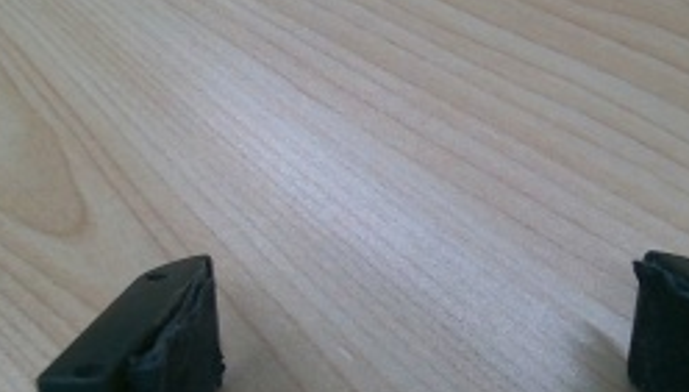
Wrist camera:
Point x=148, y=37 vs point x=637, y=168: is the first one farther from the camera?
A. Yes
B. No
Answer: A. Yes
